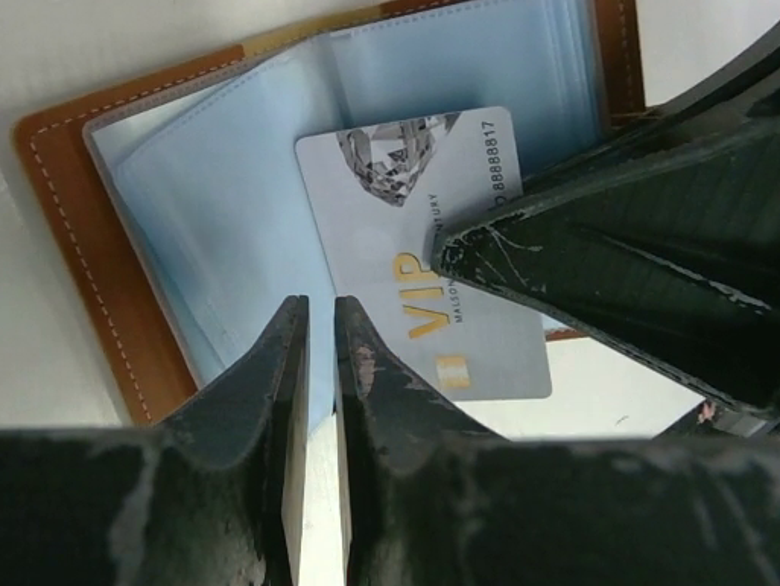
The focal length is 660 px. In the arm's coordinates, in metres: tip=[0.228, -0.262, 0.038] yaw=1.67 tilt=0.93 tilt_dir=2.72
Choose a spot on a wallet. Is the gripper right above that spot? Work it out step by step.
Wallet: pixel (160, 160)
Spot straight below the gripper: (257, 286)
Gap right in the image ≈ -0.029 m
Gap up in the image ≈ 0.034 m
Image right, in the arm's axes = (cos(yaw), sin(yaw)) = (cos(1.67), sin(1.67)) = (-0.099, 0.995)
Image up, in the arm's axes = (-sin(yaw), cos(yaw)) = (-0.995, -0.099)
Move = gap right × image right + gap up × image up = -0.029 × (-0.099, 0.995) + 0.034 × (-0.995, -0.099) = (-0.031, -0.032) m
Target = tip + move = (0.228, -0.262) + (-0.031, -0.032) = (0.197, -0.294) m
Distance to move = √((-0.031)² + (-0.032)²) = 0.045 m
Lined up (within 0.02 m)? 0.045 ≥ 0.02, so no
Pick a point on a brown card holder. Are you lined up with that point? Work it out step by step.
Brown card holder: pixel (128, 320)
Spot straight below the gripper: (257, 286)
Gap right in the image ≈ -0.036 m
Gap up in the image ≈ -0.002 m
Image right, in the arm's axes = (cos(yaw), sin(yaw)) = (cos(1.67), sin(1.67)) = (-0.099, 0.995)
Image up, in the arm's axes = (-sin(yaw), cos(yaw)) = (-0.995, -0.099)
Move = gap right × image right + gap up × image up = -0.036 × (-0.099, 0.995) + (-0.002) × (-0.995, -0.099) = (0.006, -0.036) m
Target = tip + move = (0.228, -0.262) + (0.006, -0.036) = (0.234, -0.298) m
Distance to move = √(0.006² + (-0.036)²) = 0.036 m
Lined up (within 0.02 m)? 0.036 ≥ 0.02, so no
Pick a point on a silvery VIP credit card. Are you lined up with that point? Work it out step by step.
Silvery VIP credit card: pixel (402, 175)
Spot straight below the gripper: (257, 286)
Gap right in the image ≈ 0.026 m
Gap up in the image ≈ 0.030 m
Image right, in the arm's axes = (cos(yaw), sin(yaw)) = (cos(1.67), sin(1.67)) = (-0.099, 0.995)
Image up, in the arm's axes = (-sin(yaw), cos(yaw)) = (-0.995, -0.099)
Move = gap right × image right + gap up × image up = 0.026 × (-0.099, 0.995) + 0.030 × (-0.995, -0.099) = (-0.032, 0.023) m
Target = tip + move = (0.228, -0.262) + (-0.032, 0.023) = (0.196, -0.239) m
Distance to move = √((-0.032)² + 0.023²) = 0.039 m
Lined up (within 0.02 m)? 0.039 ≥ 0.02, so no
